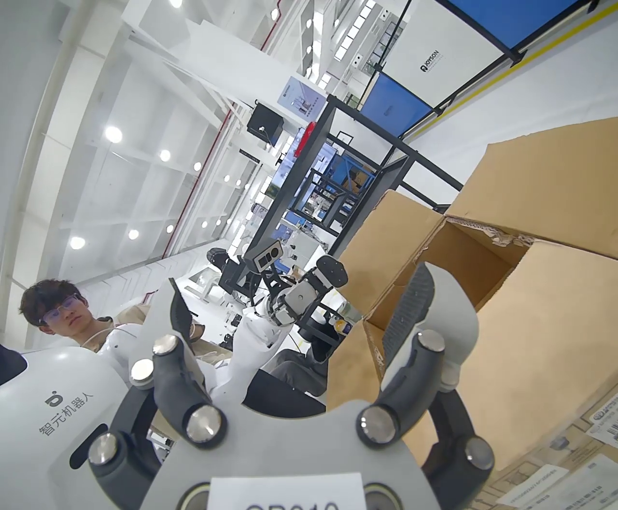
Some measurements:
Let me check the distance from the point at [53, 396] to the point at [51, 163]. Use centimetres. A rough figure will do.
Straight-line distance, the point at [53, 396] to the point at [51, 163]: 423 cm.
What depth would a depth sensor at the camera report for the point at [227, 77]? Use centimetres. A rough figure will do.
The point at [227, 77] has a depth from the camera of 323 cm.
What's the depth to the point at [51, 163]? Use centimetres. A rough figure will do.
The camera sees the point at [51, 163] at a depth of 287 cm.
Which is at less depth: the point at [81, 458] or the point at [67, 371]?
The nearer to the camera, of the point at [81, 458] and the point at [67, 371], is the point at [81, 458].
Could you estimate how far the point at [313, 277] is from the camera? Use centimetres. A rough figure will do.
The camera sees the point at [313, 277] at a depth of 40 cm.
